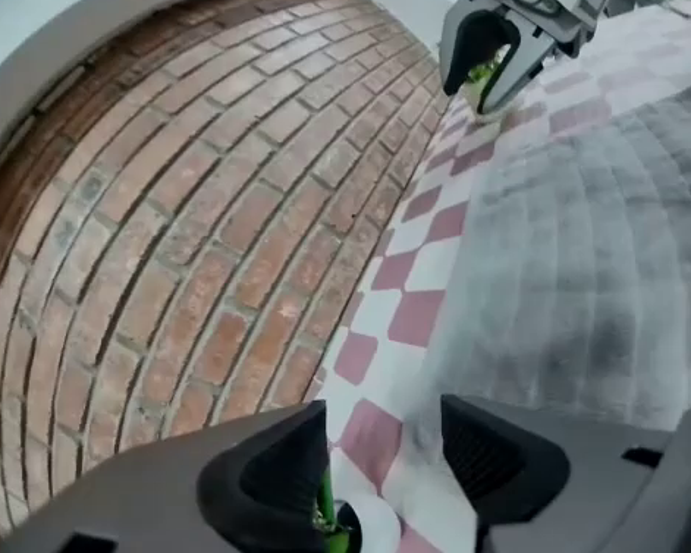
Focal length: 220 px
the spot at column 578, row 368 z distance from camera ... 8.1 centimetres
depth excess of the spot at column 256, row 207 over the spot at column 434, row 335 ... 13.6 centimetres
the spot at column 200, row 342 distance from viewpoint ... 28.1 centimetres
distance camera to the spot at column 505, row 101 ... 27.0 centimetres
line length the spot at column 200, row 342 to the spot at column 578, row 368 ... 39.5 centimetres
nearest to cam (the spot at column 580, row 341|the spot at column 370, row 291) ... the spot at column 580, row 341
